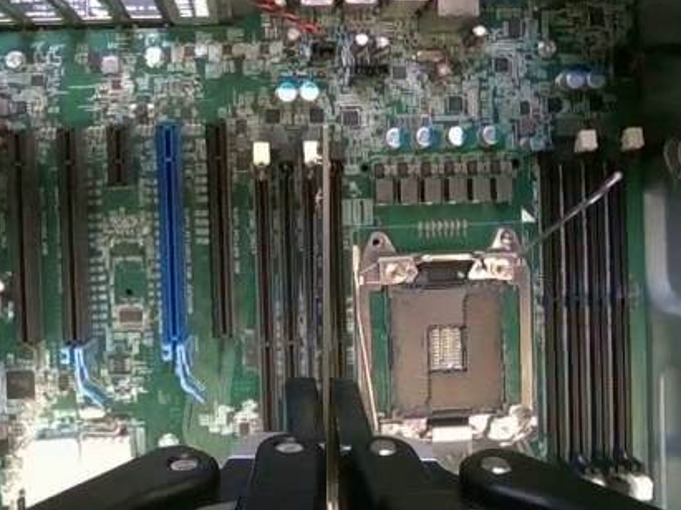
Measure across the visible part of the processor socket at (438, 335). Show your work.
Actual size: about 7.8 cm
Opposite edges: (357, 338), (532, 333)
Size in the image = sqrt((532 - 357)^2 + (338 - 333)^2) = 175 px
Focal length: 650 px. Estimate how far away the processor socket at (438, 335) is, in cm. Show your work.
Depth = focal length * actual size / size in the image = 650 * 7.8 / 175 = 29.0 cm
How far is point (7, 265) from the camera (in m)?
0.27
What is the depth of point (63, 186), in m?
0.27
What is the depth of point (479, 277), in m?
0.28
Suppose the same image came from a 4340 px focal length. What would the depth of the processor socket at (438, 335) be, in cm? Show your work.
Depth = focal length * actual size / size in the image = 4340 * 7.8 / 175 = 193.4 cm
